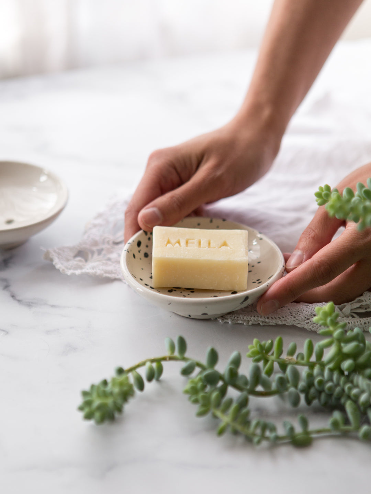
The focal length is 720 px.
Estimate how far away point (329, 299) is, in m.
0.545
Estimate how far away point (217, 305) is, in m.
0.505
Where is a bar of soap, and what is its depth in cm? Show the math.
Pixel: (200, 258)
Edge pixels: (152, 254), (247, 262)
Apparent span = sqrt((247 - 152)^2 + (262 - 254)^2) = 95 px
True span: about 7.2 cm
Distance = focal length * true span / apparent span = 720 * 7.2 / 95 = 54.6 cm
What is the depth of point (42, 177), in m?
0.656
